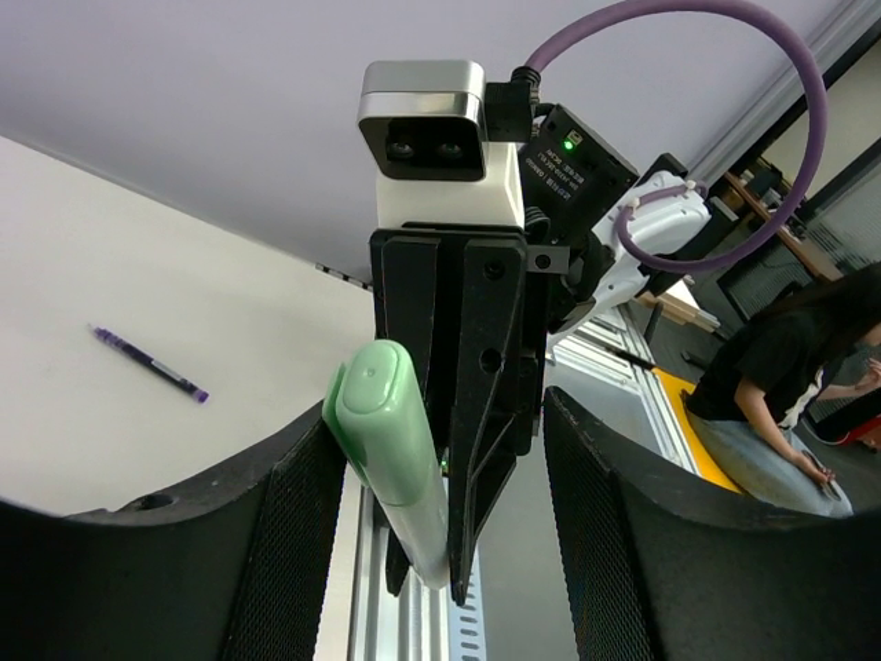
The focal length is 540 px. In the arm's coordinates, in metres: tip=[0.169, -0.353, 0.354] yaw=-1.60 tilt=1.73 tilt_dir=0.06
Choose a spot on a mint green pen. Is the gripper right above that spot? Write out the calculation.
Mint green pen: at (375, 409)
Spot straight below the gripper: below the image
Error right in the image ≈ -0.026 m
Error up in the image ≈ -0.032 m (measured in the arm's xy plane; from this camera angle, the point appears above the landing spot)
Image right, in the arm's axes = (cos(yaw), sin(yaw)) = (cos(-1.60), sin(-1.60)) = (-0.029, -1.000)
Image up, in the arm's axes = (-sin(yaw), cos(yaw)) = (1.000, -0.029)
Move = error right × image right + error up × image up = -0.026 × (-0.029, -1.000) + (-0.032) × (1.000, -0.029) = (-0.031, 0.027) m
Target = tip + move = (0.169, -0.353) + (-0.031, 0.027) = (0.138, -0.326) m
Distance to move = √((-0.031)² + 0.027²) = 0.041 m
Lined up (within 0.02 m)? 0.041 ≥ 0.02, so no
